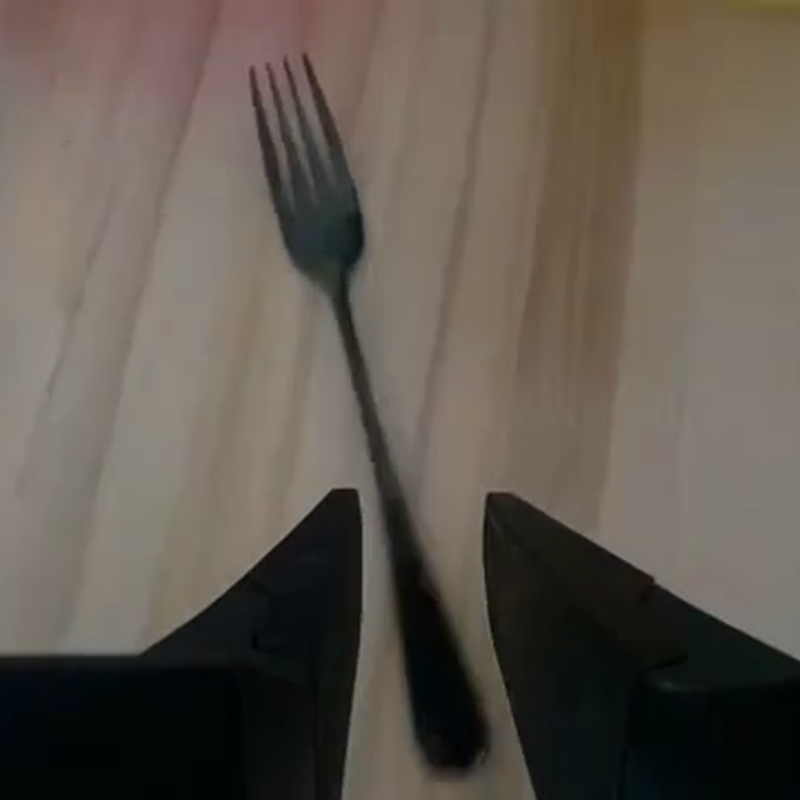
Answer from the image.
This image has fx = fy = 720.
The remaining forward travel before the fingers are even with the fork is 14.2 centimetres.
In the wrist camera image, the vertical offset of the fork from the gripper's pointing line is 4.9 centimetres up.
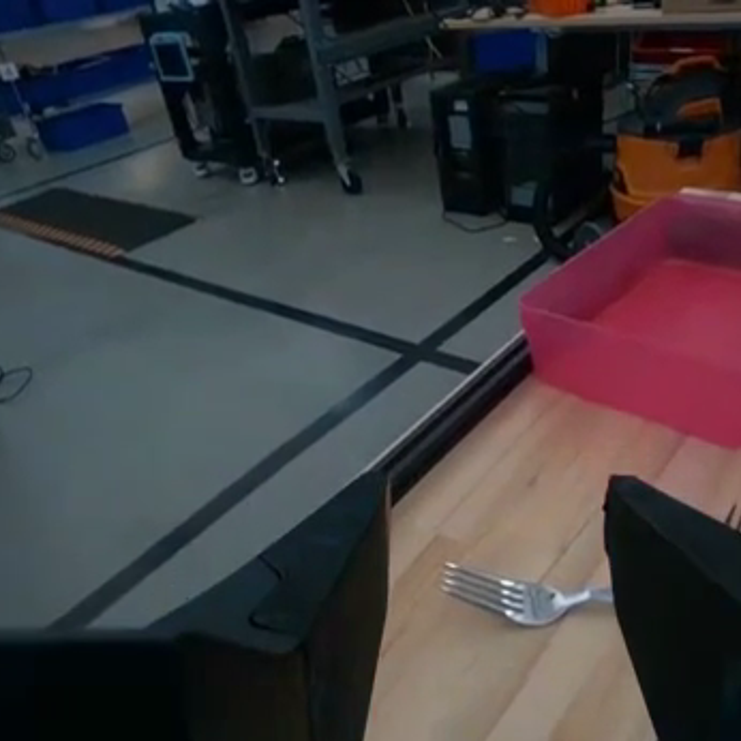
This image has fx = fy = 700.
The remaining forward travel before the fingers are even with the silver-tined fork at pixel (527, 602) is 20.9 centimetres.
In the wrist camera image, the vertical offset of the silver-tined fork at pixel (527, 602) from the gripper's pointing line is 17.4 centimetres down.
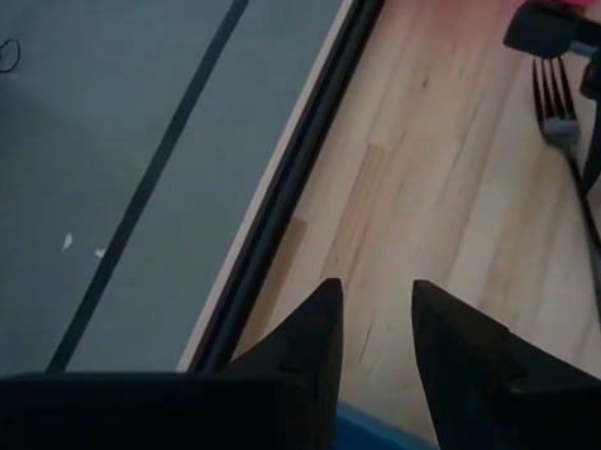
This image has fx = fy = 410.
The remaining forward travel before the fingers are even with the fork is 20.6 centimetres.
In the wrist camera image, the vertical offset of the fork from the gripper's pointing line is 2.8 centimetres up.
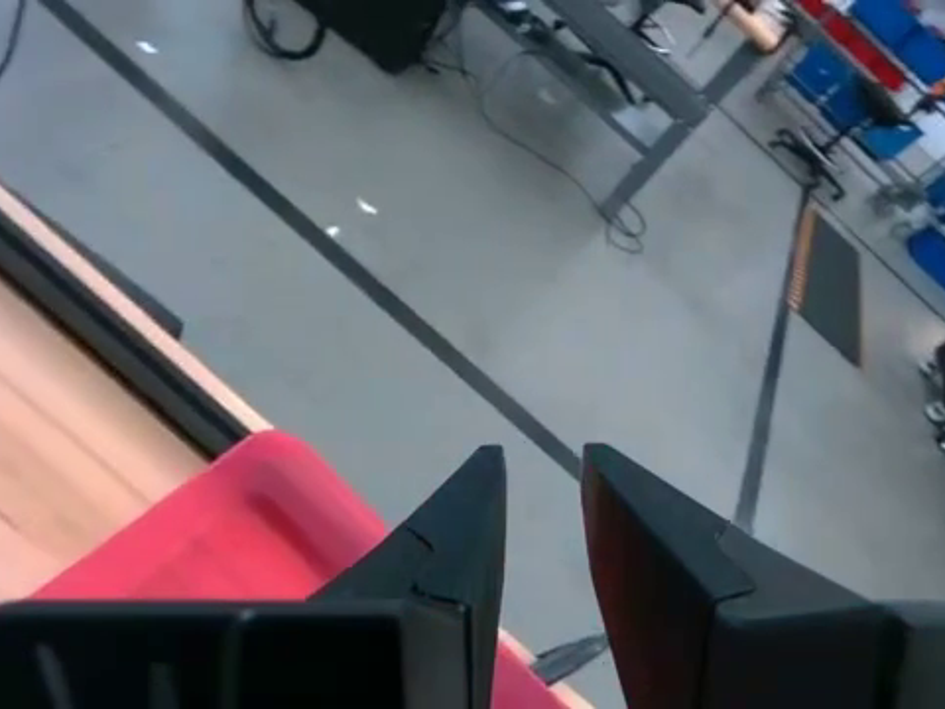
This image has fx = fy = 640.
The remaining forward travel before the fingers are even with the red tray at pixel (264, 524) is 17.9 centimetres.
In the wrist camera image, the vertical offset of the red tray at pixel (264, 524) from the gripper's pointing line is 13.8 centimetres down.
